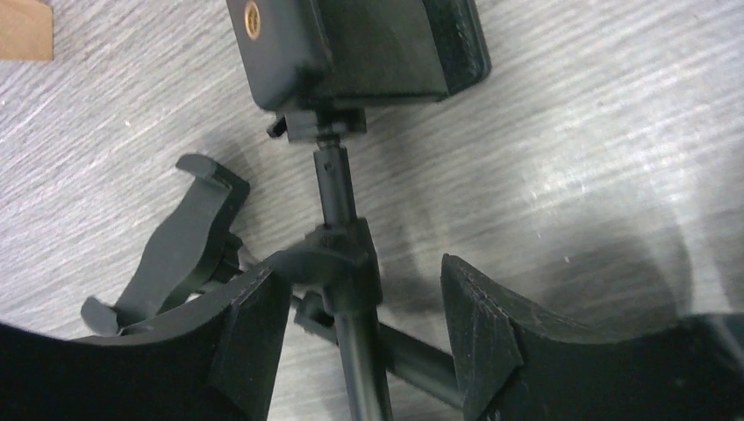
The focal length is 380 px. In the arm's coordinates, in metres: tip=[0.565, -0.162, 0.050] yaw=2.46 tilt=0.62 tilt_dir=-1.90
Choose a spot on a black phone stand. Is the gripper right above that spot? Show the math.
Black phone stand: pixel (338, 220)
Where the gripper would land: (363, 258)
Error right in the image ≈ -0.004 m
Error up in the image ≈ 0.020 m
Image right, in the arm's axes = (cos(yaw), sin(yaw)) = (cos(2.46), sin(2.46)) = (-0.777, 0.630)
Image up, in the arm's axes = (-sin(yaw), cos(yaw)) = (-0.630, -0.777)
Move = error right · image right + error up · image up = -0.004 · (-0.777, 0.630) + 0.020 · (-0.630, -0.777) = (-0.009, -0.018) m
New position = tip + move = (0.565, -0.162) + (-0.009, -0.018) = (0.556, -0.180) m
Length of the move = √((-0.009)² + (-0.018)²) = 0.02012 m
Lined up (within 0.02 m)? 0.02012 ≥ 0.02, so no
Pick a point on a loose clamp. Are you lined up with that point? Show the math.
Loose clamp: pixel (175, 246)
Where the gripper would land: (363, 258)
Error right in the image ≈ -0.078 m
Error up in the image ≈ 0.001 m
Image right, in the arm's axes = (cos(yaw), sin(yaw)) = (cos(2.46), sin(2.46)) = (-0.777, 0.630)
Image up, in the arm's axes = (-sin(yaw), cos(yaw)) = (-0.630, -0.777)
Move = error right · image right + error up · image up = -0.078 · (-0.777, 0.630) + 0.001 · (-0.630, -0.777) = (0.060, -0.050) m
New position = tip + move = (0.565, -0.162) + (0.060, -0.050) = (0.625, -0.212) m
Length of the move = √(0.060² + (-0.050)²) = 0.078 m
Lined up (within 0.02 m)? 0.078 ≥ 0.02, so no
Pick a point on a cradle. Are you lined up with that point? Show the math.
Cradle: pixel (351, 45)
Where the gripper would land: (363, 258)
Error right in the image ≈ 0.007 m (measured in the arm's xy plane; from this camera angle, the point appears left of the landing spot)
Error up in the image ≈ 0.073 m
Image right, in the arm's axes = (cos(yaw), sin(yaw)) = (cos(2.46), sin(2.46)) = (-0.777, 0.630)
Image up, in the arm's axes = (-sin(yaw), cos(yaw)) = (-0.630, -0.777)
Move = error right · image right + error up · image up = 0.007 · (-0.777, 0.630) + 0.073 · (-0.630, -0.777) = (-0.051, -0.052) m
New position = tip + move = (0.565, -0.162) + (-0.051, -0.052) = (0.514, -0.214) m
Length of the move = √((-0.051)² + (-0.052)²) = 0.073 m
Lined up (within 0.02 m)? 0.073 ≥ 0.02, so no
